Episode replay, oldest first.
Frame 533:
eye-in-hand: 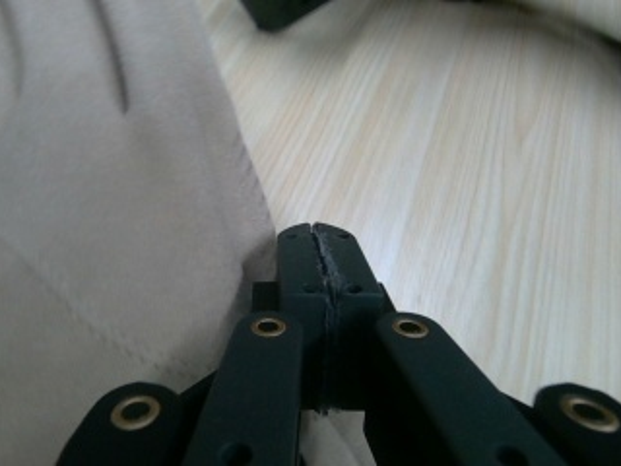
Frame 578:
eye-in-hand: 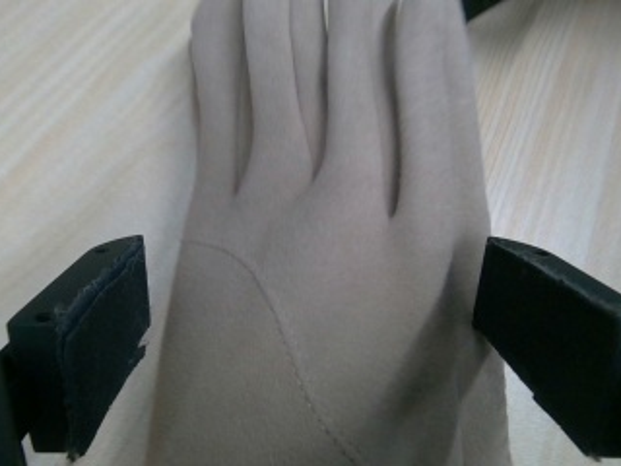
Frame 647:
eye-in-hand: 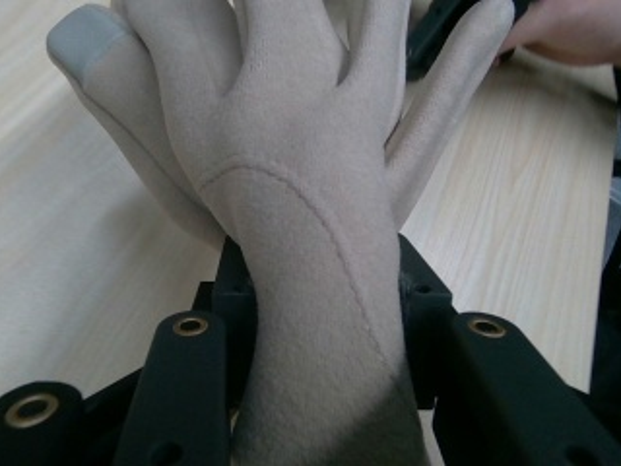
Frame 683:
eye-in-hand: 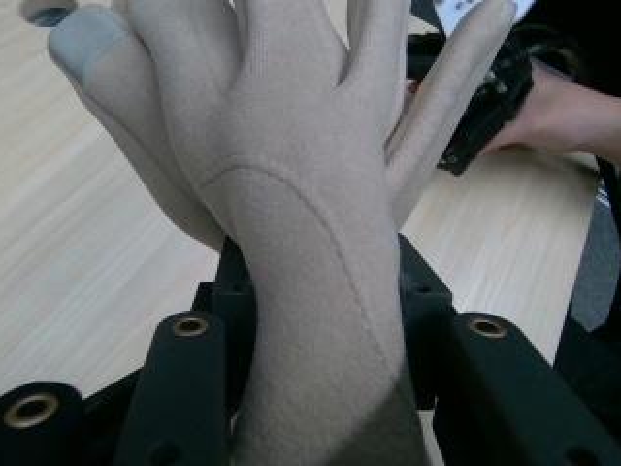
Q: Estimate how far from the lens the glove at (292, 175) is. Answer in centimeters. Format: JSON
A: {"answer_cm": 8.3}
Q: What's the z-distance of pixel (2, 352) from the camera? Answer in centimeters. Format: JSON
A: {"answer_cm": 24.0}
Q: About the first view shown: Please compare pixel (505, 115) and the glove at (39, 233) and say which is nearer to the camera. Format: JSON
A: {"answer": "glove at (39, 233)"}
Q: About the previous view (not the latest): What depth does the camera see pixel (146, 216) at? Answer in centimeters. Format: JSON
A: {"answer_cm": 18.1}
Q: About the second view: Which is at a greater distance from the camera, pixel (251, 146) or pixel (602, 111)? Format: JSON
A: {"answer": "pixel (602, 111)"}
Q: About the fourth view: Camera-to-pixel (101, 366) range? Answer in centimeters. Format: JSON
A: {"answer_cm": 25.1}
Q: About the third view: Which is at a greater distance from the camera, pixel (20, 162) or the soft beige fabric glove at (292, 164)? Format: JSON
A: {"answer": "pixel (20, 162)"}
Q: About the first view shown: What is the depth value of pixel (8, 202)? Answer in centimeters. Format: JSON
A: {"answer_cm": 10.6}
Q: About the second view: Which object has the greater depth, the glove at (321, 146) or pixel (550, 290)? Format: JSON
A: {"answer": "glove at (321, 146)"}
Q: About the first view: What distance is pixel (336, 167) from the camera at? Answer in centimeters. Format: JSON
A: {"answer_cm": 15.1}
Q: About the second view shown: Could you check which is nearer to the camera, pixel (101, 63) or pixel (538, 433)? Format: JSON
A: {"answer": "pixel (538, 433)"}
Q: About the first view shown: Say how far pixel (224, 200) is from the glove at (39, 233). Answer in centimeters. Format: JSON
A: {"answer_cm": 5.0}
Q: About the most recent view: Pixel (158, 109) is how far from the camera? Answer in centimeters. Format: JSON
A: {"answer_cm": 10.4}
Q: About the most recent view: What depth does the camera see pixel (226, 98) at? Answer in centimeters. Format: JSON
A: {"answer_cm": 9.0}
